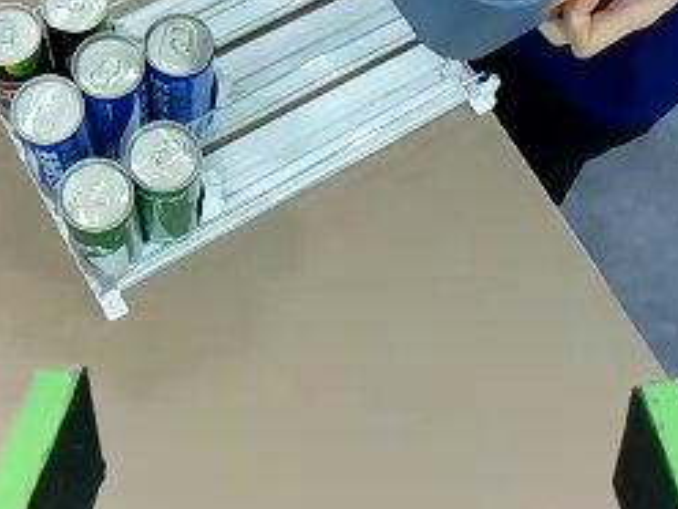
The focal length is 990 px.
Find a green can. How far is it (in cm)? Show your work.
Position in the image: (165, 157)
Edges: (132, 181), (200, 181)
Size in pixels = 200 - 132 = 68 px
True size: about 4.6 cm
Depth = focal length * true size / size in pixels = 990 * 4.6 / 68 = 67.0 cm
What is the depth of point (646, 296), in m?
1.776
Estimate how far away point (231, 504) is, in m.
0.704
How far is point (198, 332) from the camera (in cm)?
75.3
